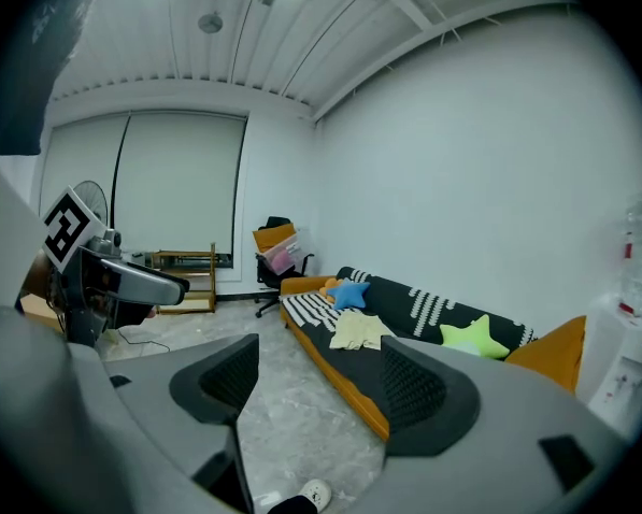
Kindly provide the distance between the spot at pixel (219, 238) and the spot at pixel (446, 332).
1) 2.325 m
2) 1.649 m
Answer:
1
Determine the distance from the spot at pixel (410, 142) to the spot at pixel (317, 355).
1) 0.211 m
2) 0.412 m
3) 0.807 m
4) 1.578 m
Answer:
4
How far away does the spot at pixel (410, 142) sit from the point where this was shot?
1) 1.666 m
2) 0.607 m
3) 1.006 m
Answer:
3
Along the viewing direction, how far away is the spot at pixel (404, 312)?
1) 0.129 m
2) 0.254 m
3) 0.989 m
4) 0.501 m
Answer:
3
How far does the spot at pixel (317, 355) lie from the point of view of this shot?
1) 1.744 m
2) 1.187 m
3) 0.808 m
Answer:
3
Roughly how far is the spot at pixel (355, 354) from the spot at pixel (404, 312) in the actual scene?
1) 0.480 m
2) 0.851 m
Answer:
1
